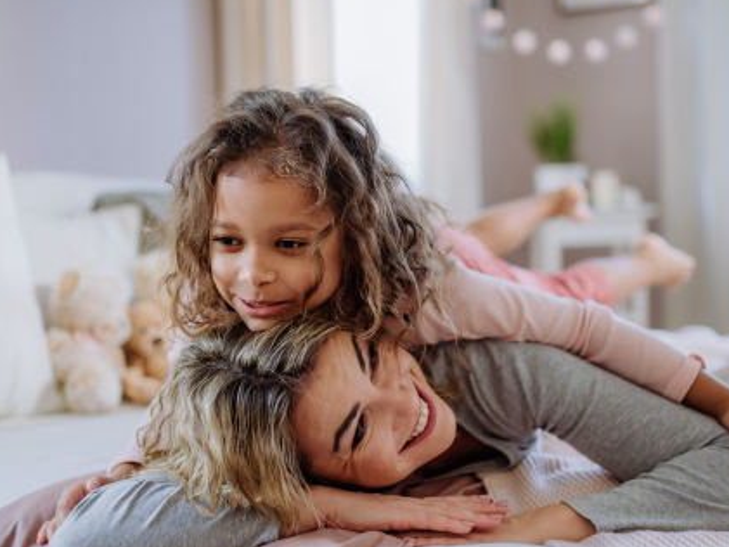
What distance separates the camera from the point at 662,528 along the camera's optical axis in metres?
0.84

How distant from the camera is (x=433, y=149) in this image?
3393 millimetres

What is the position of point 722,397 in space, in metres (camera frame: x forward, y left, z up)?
(1.03, -0.46, -0.16)

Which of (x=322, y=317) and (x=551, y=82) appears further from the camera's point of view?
(x=551, y=82)

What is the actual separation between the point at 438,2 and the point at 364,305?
269 cm

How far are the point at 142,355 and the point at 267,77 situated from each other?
1749mm

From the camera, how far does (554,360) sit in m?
1.03

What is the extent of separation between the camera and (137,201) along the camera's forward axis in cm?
197

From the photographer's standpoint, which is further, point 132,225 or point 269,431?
point 132,225

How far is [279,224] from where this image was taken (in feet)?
2.99

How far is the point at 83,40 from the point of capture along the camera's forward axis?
246 cm

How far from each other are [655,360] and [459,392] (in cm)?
26

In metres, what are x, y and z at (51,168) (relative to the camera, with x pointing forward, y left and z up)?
(2.32, 0.92, 0.31)

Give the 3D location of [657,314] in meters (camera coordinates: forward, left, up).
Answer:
(3.72, -1.36, -0.19)

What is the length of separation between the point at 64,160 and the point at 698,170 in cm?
258

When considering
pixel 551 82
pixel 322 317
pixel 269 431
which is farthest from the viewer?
pixel 551 82

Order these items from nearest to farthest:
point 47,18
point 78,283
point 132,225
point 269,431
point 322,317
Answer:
point 269,431, point 322,317, point 78,283, point 132,225, point 47,18

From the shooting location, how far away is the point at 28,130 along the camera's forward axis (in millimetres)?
2247

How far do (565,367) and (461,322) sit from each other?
0.47ft

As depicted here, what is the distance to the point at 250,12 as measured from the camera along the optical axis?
3055 mm

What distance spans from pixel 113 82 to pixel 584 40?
7.69 ft

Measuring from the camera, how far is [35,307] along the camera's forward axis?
1509mm

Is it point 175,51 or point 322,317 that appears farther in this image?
point 175,51
